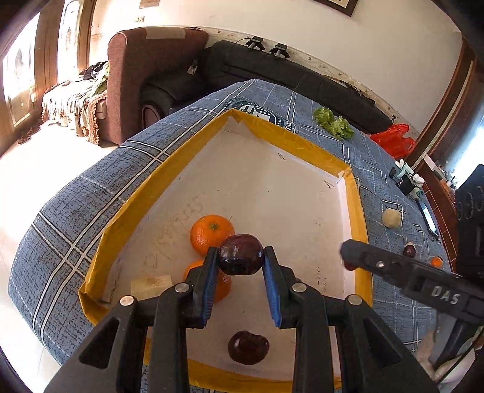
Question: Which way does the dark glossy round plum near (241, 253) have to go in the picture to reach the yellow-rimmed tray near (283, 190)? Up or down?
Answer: up

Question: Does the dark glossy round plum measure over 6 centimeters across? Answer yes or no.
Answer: no

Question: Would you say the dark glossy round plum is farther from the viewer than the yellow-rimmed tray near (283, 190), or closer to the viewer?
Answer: closer

